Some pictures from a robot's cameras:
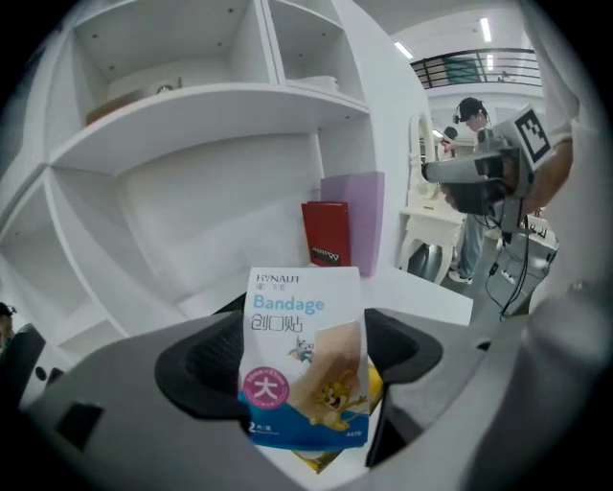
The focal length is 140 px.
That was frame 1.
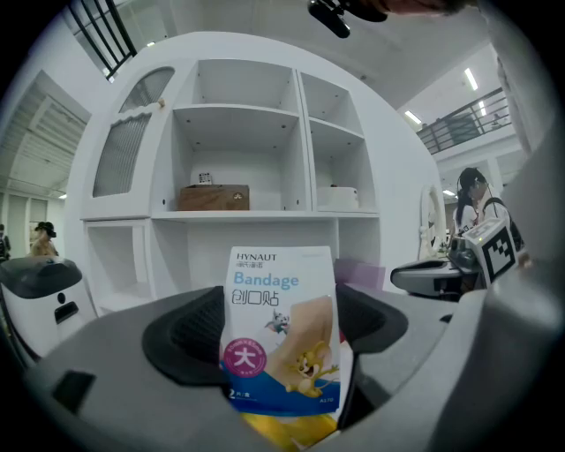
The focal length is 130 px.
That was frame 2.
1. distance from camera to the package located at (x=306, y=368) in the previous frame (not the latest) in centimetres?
The package located at (x=306, y=368) in the previous frame (not the latest) sits about 6.5 centimetres away.
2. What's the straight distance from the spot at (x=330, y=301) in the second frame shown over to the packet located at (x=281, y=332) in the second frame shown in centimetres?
Approximately 3.8 centimetres.
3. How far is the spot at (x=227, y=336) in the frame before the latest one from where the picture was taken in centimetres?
I'd say 6.0 centimetres.
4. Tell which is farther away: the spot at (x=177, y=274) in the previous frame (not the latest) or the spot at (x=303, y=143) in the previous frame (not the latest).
It would be the spot at (x=303, y=143) in the previous frame (not the latest).
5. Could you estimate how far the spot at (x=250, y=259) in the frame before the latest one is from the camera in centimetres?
It's about 50.8 centimetres away.
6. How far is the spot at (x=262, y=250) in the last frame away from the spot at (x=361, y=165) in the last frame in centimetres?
Around 56.8 centimetres, point to point.
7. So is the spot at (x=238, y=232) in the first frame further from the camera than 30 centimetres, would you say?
yes
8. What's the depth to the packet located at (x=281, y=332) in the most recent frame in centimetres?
Estimated at 6.8 centimetres.
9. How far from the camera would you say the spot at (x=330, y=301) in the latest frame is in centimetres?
Maybe 8.0 centimetres.
